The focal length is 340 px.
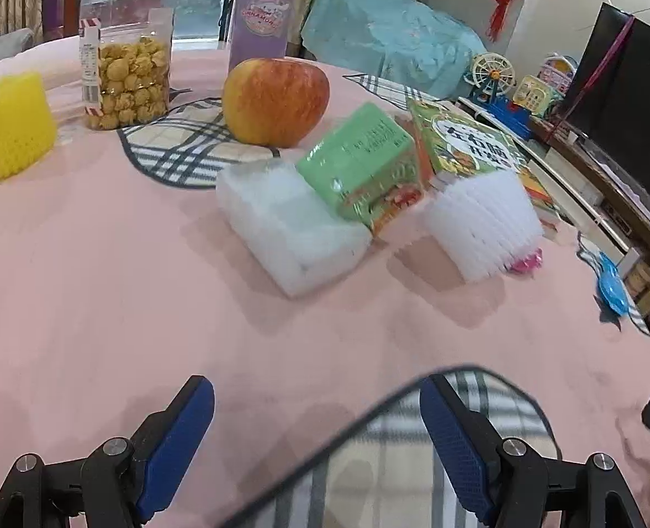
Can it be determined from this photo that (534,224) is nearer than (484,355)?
No

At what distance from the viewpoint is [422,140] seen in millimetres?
310

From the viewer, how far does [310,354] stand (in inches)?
5.79

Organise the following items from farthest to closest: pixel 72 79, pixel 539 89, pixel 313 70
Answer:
pixel 539 89, pixel 72 79, pixel 313 70

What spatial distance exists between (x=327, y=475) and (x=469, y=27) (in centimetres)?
228.2

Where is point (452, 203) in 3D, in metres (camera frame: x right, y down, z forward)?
(0.074, -0.036, 0.188)

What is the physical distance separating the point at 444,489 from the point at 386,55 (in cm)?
169.6

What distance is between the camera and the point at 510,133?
1326mm

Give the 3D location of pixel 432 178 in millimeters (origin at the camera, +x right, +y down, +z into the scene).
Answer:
(92, -74, 277)

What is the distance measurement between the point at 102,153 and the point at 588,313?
1.370 ft

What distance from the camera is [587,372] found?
179mm

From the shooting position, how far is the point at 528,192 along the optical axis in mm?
297

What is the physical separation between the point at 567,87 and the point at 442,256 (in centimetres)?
172.1

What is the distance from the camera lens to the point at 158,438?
70mm

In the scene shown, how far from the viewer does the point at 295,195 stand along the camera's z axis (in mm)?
172

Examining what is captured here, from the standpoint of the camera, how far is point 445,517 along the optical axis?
106 millimetres

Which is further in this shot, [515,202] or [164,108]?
[164,108]

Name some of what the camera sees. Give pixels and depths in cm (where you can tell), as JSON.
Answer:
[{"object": "purple bottle", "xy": [260, 11], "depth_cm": 27.2}, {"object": "yellow foam net", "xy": [8, 127]}, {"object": "white foam fruit net", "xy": [481, 223]}, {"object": "apple", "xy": [275, 102], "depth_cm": 23.6}, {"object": "flat white foam block", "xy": [285, 228], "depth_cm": 15.7}, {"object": "pink tablecloth", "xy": [110, 285], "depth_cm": 14.4}]
